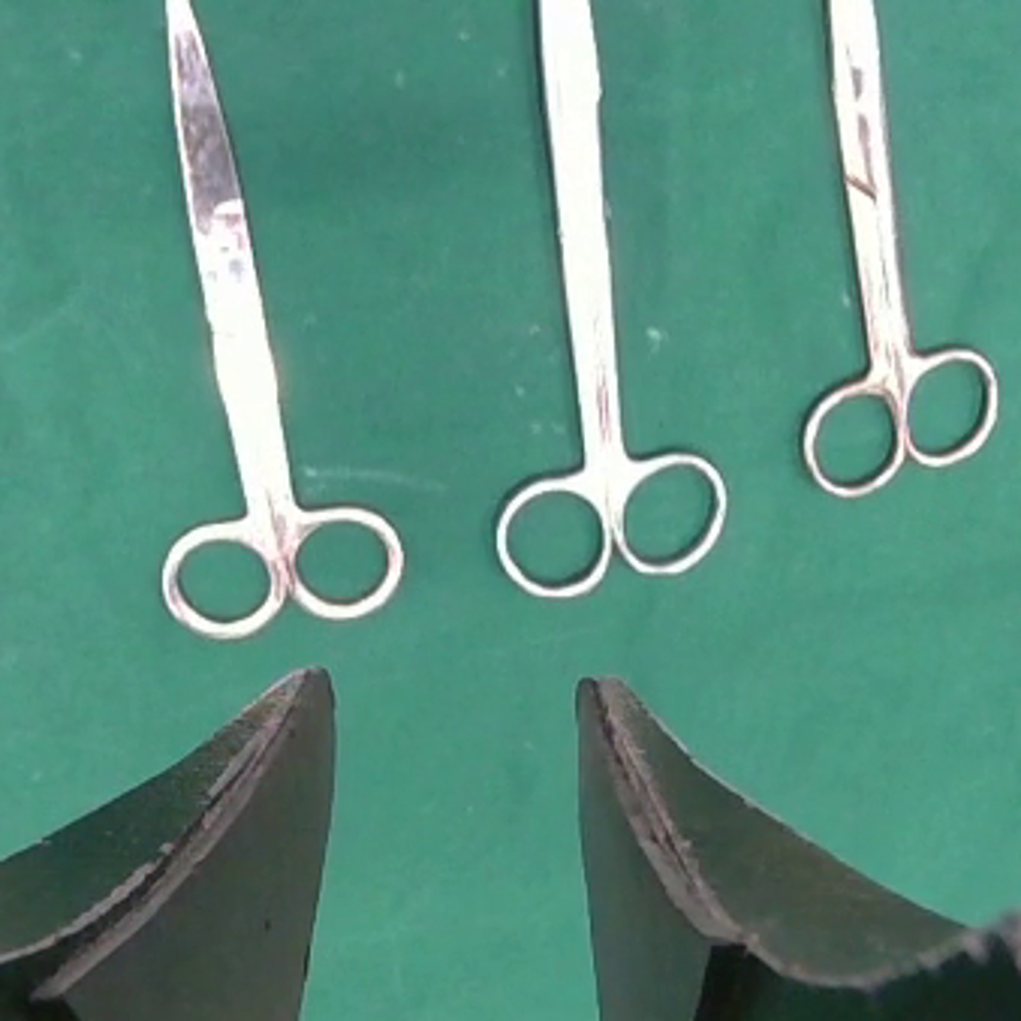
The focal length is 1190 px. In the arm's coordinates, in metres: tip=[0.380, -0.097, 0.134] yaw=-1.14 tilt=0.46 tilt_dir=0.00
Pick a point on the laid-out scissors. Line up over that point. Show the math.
Laid-out scissors: pixel (899, 365)
Where the gripper would land: (375, 397)
Gap right in the image: about 0.119 m
Gap up in the image: about -0.001 m
Image right, in the arm's axes = (cos(yaw), sin(yaw)) = (cos(-1.14), sin(-1.14)) = (0.418, -0.909)
Image up, in the arm's axes = (-sin(yaw), cos(yaw)) = (0.909, 0.418)
Move = gap right * image right + gap up * image up = 0.119 * (0.418, -0.909) + (-0.001) * (0.909, 0.418) = (0.049, -0.109) m
Goal = tip + move = (0.380, -0.097) + (0.049, -0.109) = (0.429, -0.206) m
Length of the move = sqrt(0.049^2 + (-0.109)^2) = 0.120 m
Lined up before the move (within 0.02 m)? 0.120 >= 0.02, so no
